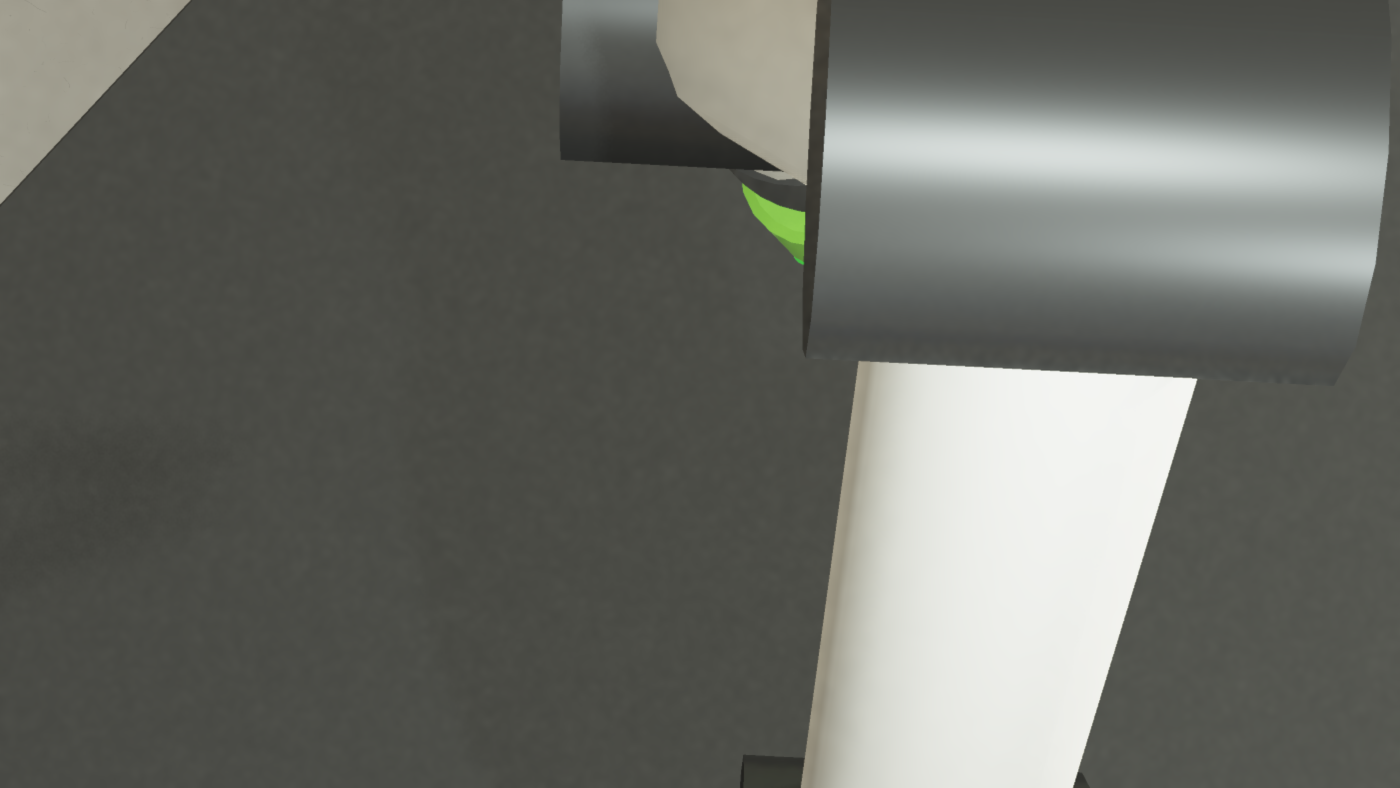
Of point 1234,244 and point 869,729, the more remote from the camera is point 869,729.
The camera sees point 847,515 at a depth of 78.2 cm.
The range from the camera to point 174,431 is 131.6 cm.
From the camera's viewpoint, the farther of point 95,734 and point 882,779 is point 95,734.
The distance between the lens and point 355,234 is 137.0 cm.
